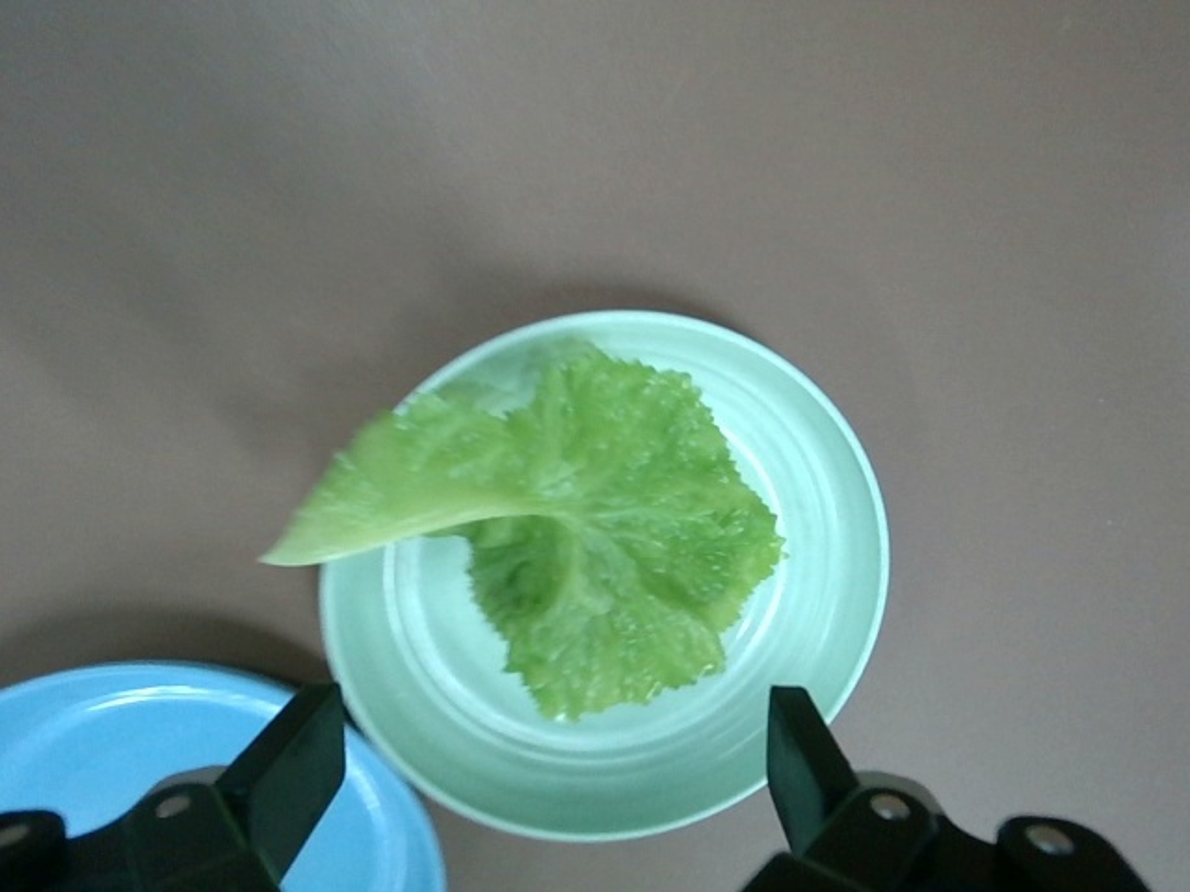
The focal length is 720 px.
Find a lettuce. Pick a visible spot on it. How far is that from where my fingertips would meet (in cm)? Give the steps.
Where the fingertips would meet: pixel (555, 726), depth ~ 16.4 cm
Lettuce: pixel (614, 524), depth ~ 24.8 cm
Forward = object depth - fingertip depth = 24.8 - 16.4 = 8.4 cm
Right of the fingertips ~ 1.5 cm
Down from the fingertips ~ -3.8 cm
Total distance = sqrt(forward**2 + right**2 + down**2) = sqrt(8.4**2 + 1.5**2 + (-3.8)**2) = 9.3 cm
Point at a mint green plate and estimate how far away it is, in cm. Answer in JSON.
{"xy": [415, 655], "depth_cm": 26.1}
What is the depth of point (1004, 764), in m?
0.326
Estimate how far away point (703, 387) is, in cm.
25.3
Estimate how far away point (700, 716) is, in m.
0.281
